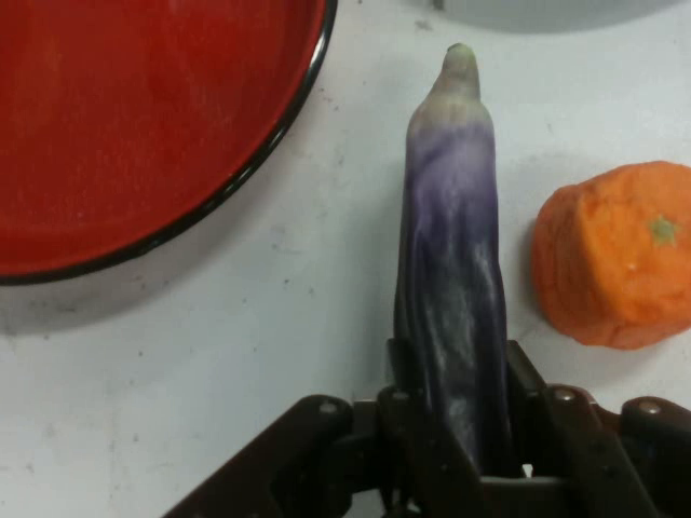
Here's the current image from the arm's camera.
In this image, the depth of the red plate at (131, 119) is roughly 281 millimetres.
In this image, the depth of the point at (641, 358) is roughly 242 millimetres.
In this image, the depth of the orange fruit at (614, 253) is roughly 199 millimetres.
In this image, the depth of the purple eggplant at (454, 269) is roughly 168 millimetres.
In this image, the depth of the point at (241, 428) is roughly 253 millimetres.
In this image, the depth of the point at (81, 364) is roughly 265 millimetres.
